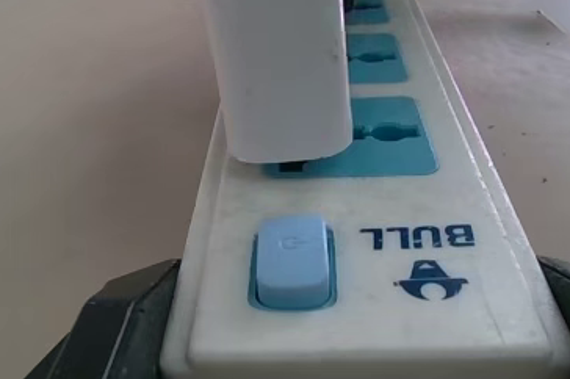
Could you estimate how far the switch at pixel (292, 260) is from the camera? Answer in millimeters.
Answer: It's 91 mm away.
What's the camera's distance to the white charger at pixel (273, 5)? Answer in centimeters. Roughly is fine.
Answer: Its depth is about 9 cm.
